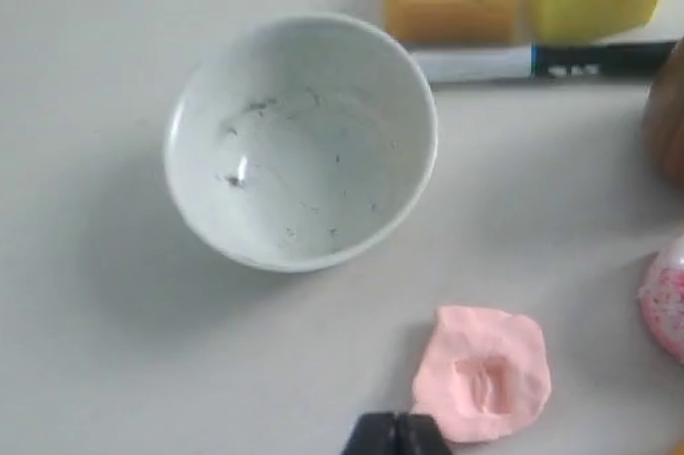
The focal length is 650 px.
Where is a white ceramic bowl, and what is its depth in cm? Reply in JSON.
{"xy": [302, 139], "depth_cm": 34.9}
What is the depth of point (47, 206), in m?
0.366
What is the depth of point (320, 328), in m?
0.333
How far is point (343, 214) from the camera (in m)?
0.339
